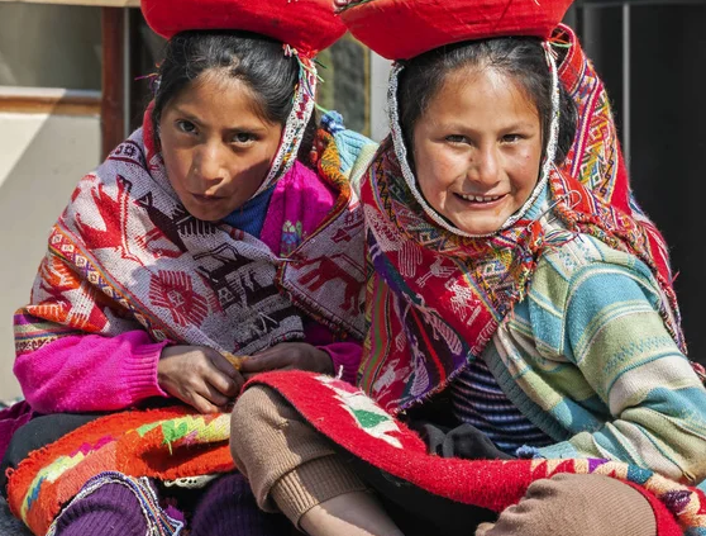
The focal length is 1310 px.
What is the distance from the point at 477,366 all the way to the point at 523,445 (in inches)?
7.7

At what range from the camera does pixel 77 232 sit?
10.6 ft

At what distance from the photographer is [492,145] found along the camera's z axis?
258 centimetres

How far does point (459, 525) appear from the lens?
8.16 feet

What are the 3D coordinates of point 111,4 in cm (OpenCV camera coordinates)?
(-87, -95, 473)

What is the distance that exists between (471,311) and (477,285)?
0.18 ft

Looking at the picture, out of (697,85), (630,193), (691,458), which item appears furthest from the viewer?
(697,85)

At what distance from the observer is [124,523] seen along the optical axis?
106 inches

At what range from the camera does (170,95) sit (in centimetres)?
310

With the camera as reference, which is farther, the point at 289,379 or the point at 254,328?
the point at 254,328

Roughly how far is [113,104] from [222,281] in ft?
6.72

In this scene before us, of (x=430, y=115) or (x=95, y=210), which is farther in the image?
(x=95, y=210)

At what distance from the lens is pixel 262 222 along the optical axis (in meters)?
3.28

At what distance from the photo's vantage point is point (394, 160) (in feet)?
9.34

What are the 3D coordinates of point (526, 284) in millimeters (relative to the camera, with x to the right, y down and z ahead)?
(345, 33, 2590)

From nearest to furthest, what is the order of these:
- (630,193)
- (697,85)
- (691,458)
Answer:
(691,458), (630,193), (697,85)

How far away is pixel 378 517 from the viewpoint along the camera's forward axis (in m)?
2.50

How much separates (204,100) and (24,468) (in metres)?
0.96

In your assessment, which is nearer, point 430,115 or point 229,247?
point 430,115

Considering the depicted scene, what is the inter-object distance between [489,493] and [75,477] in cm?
103

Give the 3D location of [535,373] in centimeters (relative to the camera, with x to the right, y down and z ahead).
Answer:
(36, 21, 257)

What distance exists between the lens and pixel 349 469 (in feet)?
8.44

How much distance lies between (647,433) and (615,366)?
14 cm
